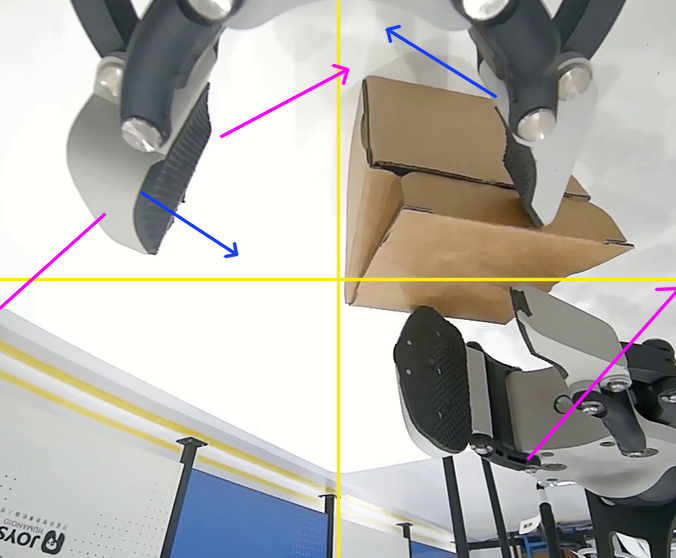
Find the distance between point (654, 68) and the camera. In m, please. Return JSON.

{"answer_m": 0.173}

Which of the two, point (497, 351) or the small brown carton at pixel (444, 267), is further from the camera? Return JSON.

{"answer": "point (497, 351)"}

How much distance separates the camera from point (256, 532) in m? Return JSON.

{"answer_m": 2.418}

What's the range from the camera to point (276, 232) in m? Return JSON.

{"answer_m": 0.252}

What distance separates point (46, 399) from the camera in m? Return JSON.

{"answer_m": 1.858}

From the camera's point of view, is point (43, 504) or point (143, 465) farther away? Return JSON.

{"answer": "point (143, 465)"}

